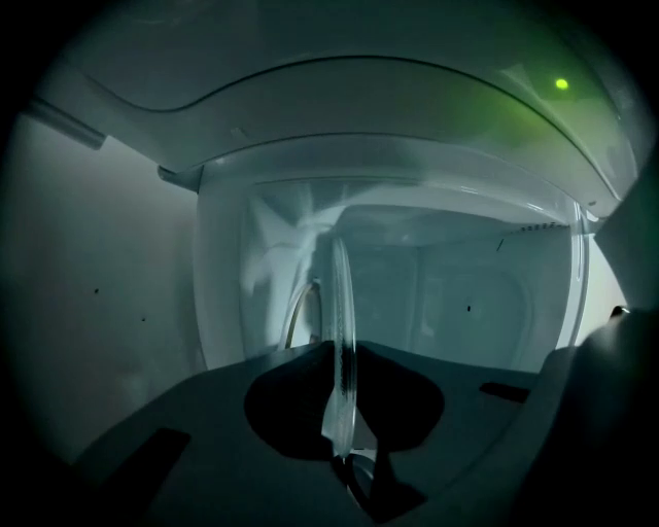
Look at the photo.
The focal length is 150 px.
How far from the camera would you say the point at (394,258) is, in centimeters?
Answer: 23.4 cm
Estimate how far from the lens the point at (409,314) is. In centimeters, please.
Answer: 24.9 cm
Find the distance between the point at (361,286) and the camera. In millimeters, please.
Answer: 242 mm
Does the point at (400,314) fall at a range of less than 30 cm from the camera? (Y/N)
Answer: Y
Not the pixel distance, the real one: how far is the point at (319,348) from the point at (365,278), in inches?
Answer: 6.5 in
